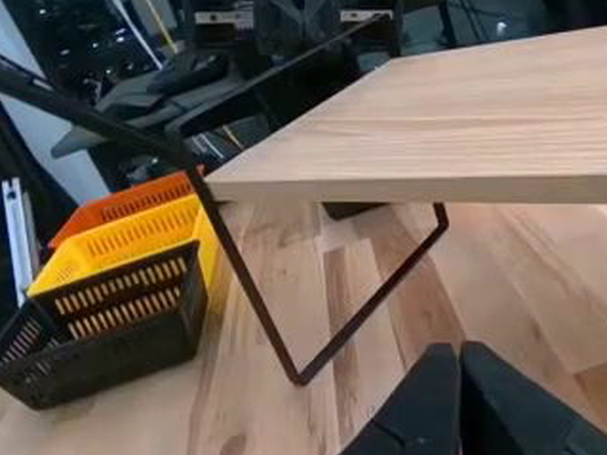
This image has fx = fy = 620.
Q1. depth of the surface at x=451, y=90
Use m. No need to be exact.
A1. 0.34 meters

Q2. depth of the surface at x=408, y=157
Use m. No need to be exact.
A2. 0.27 meters

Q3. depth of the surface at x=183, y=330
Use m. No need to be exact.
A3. 0.47 meters

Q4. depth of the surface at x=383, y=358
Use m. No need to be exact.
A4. 0.40 meters

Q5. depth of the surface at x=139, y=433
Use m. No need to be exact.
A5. 0.43 meters

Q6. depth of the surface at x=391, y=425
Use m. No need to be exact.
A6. 0.07 meters

